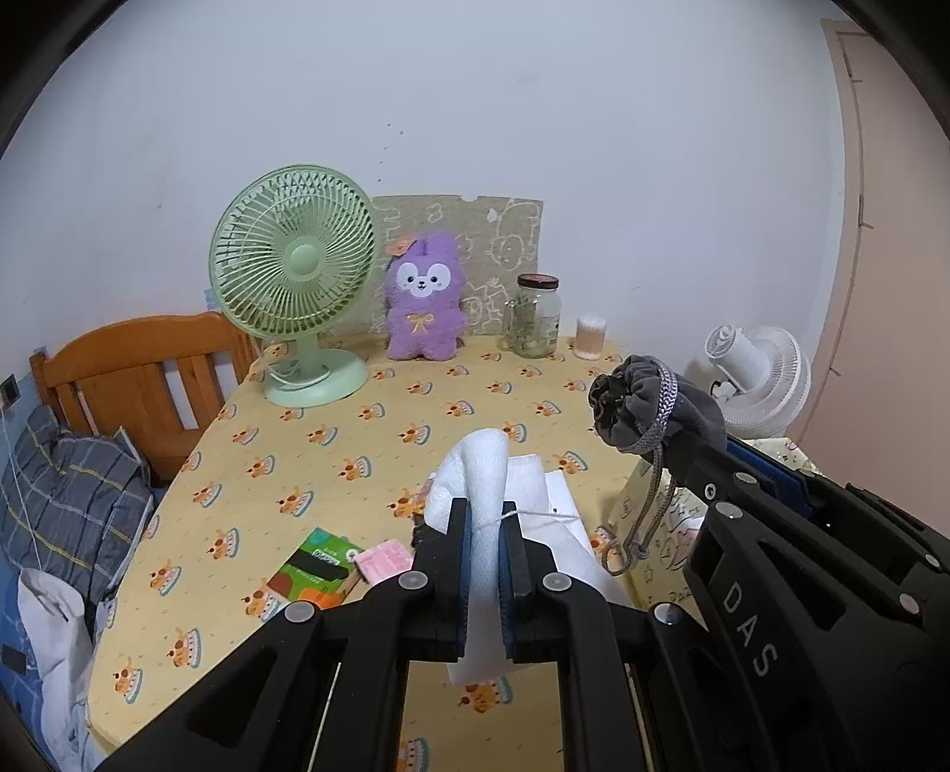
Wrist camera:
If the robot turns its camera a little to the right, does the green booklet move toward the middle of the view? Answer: no
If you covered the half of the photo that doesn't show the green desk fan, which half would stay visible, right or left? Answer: left
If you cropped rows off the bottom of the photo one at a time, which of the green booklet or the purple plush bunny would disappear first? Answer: the green booklet
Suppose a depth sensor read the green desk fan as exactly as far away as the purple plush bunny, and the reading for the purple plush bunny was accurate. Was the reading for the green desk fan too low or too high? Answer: too high
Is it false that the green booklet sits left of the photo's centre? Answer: no
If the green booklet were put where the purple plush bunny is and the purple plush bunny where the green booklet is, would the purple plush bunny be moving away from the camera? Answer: no
